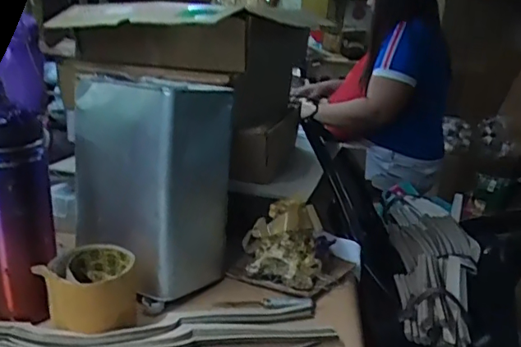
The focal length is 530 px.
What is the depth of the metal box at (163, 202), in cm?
61.7
